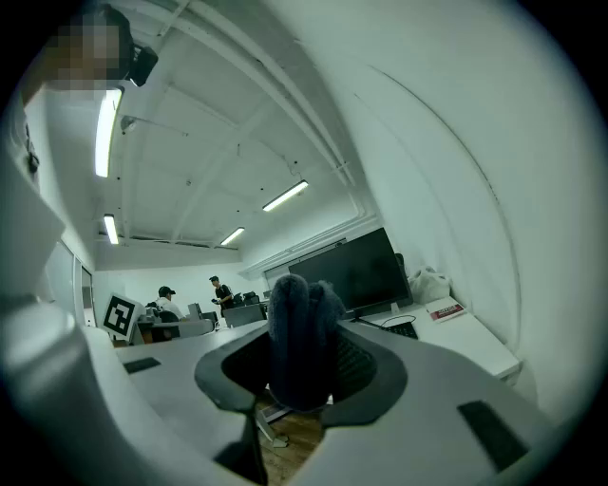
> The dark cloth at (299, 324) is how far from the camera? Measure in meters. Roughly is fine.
It's 0.08 m away.
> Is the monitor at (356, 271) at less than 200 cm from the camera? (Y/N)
Y
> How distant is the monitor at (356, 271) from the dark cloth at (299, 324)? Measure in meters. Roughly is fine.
The distance is about 0.68 m.
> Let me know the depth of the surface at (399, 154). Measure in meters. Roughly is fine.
It's roughly 0.60 m from the lens.
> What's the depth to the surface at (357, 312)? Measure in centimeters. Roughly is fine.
Roughly 76 cm from the viewpoint.
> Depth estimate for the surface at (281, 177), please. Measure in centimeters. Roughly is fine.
321 cm or so.
